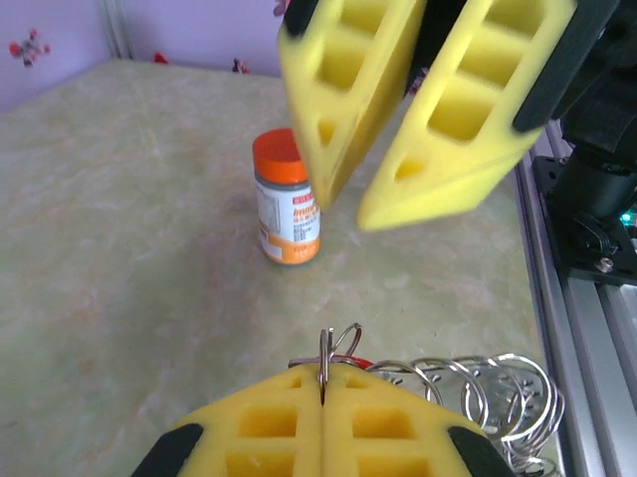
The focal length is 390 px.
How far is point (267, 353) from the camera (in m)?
0.283
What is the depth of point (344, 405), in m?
0.070
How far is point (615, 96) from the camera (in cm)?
30.8
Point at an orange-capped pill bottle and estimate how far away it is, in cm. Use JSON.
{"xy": [289, 209], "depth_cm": 30.0}
